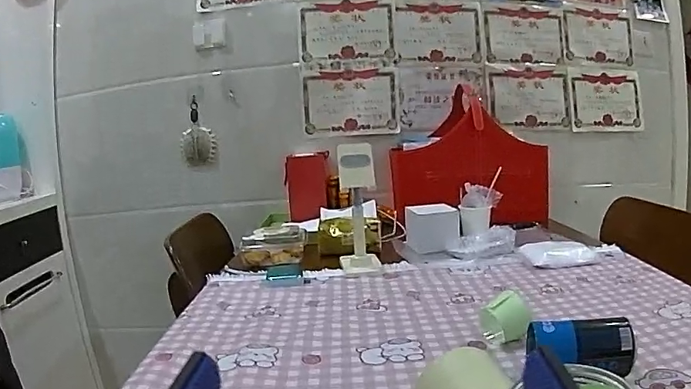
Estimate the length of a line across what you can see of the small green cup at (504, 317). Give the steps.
Real span ≈ 5.8 cm
Opposite edges: (497, 295), (513, 341)
Apparent span = √((513 - 497)² + (341 - 295)²) = 49 px
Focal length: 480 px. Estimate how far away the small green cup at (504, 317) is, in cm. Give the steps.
Distance from the camera = focal length · real span / apparent span = 480 · 5.8 / 49 = 56.8 cm
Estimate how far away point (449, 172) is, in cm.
119.6
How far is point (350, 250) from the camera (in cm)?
100.7
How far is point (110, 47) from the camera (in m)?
1.26
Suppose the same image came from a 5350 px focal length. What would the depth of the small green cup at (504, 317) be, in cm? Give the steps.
Distance from the camera = focal length · real span / apparent span = 5350 · 5.8 / 49 = 633.3 cm
